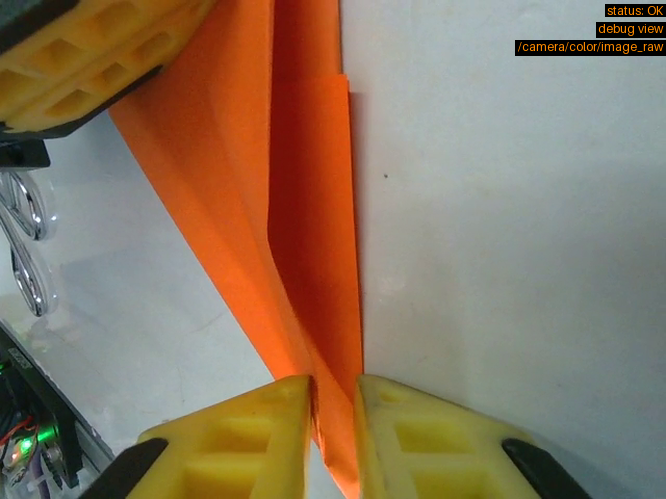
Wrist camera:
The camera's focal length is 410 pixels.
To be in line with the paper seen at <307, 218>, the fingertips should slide 0.006 m left.
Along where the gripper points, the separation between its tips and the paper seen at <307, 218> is 0.012 m.
